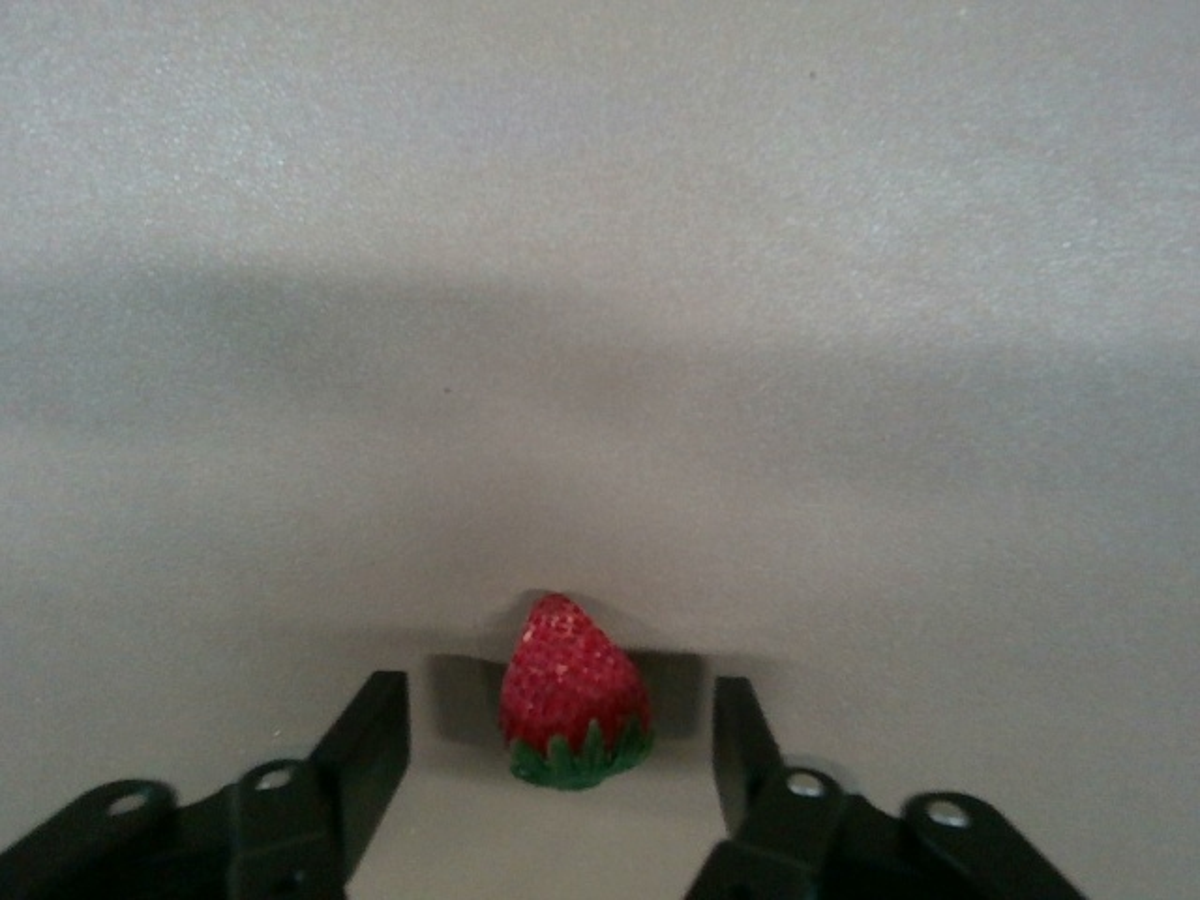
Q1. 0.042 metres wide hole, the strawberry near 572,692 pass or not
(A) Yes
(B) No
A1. (A) Yes

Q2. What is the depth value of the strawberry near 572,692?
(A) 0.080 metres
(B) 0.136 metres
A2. (B) 0.136 metres

